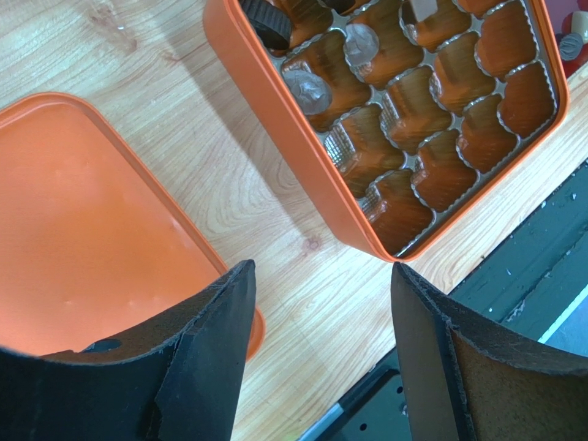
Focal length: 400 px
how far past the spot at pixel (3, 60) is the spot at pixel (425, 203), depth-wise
Approximately 4.7 centimetres.

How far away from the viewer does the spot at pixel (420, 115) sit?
Approximately 26.1 centimetres.

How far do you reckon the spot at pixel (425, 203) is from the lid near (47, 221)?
Approximately 21.3 centimetres.

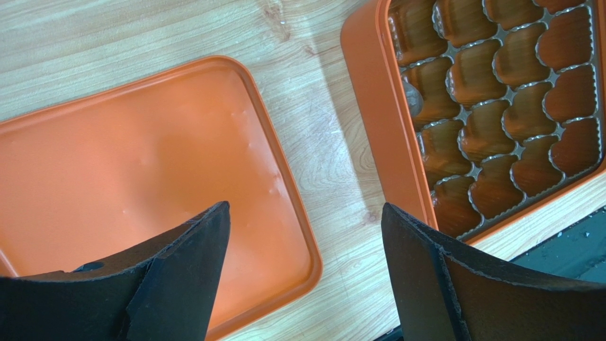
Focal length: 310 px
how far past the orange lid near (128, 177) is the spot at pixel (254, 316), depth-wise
Approximately 3.8 centimetres.

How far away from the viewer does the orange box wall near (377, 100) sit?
Approximately 20.9 centimetres.

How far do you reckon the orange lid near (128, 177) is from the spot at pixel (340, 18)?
Approximately 18.4 centimetres.

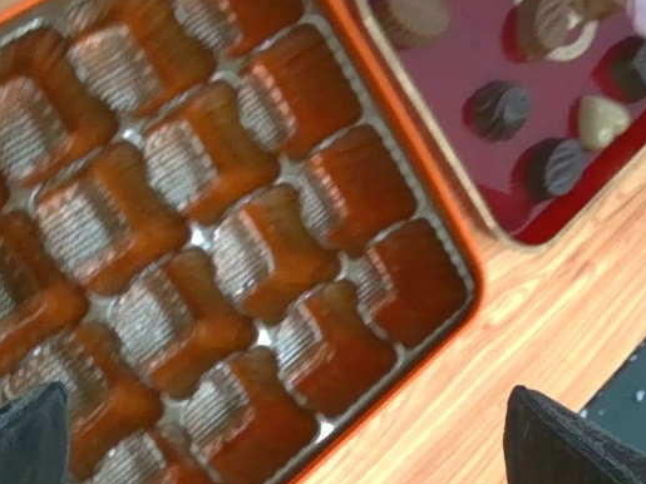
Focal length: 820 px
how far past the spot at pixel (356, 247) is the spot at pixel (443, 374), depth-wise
Approximately 6.4 centimetres.

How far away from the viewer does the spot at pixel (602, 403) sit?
Approximately 43.6 centimetres.

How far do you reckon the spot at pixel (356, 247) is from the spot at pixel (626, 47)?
Approximately 22.5 centimetres.

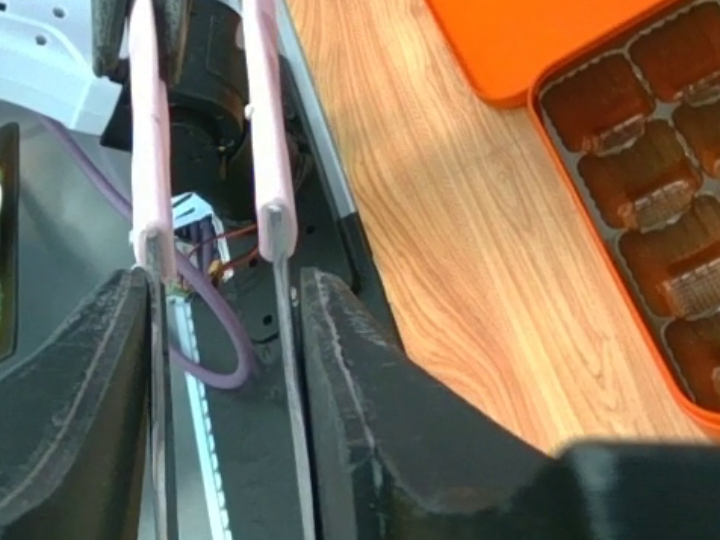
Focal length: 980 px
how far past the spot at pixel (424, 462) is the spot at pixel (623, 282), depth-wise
Approximately 32.5 centimetres.

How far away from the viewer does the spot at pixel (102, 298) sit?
Approximately 12.3 centimetres.

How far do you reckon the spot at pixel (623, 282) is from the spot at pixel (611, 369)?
Approximately 6.2 centimetres.

